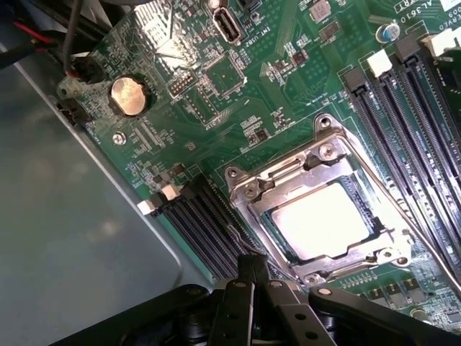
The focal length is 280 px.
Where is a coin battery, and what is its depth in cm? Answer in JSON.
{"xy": [128, 96], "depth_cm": 15.1}
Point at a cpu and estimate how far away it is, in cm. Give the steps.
Pixel: (324, 220)
Endpoints: (288, 242), (356, 208)
Apparent size = √((356 - 288)² + (242 - 208)²) = 76 px
Real size ≈ 4.2 cm
Depth = focal length × real size / apparent size = 280 × 4.2 / 76 = 15.5 cm
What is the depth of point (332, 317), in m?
0.091
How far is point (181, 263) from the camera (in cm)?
19.1
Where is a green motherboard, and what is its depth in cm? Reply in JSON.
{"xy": [217, 72], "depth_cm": 14.1}
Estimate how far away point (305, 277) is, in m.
0.174
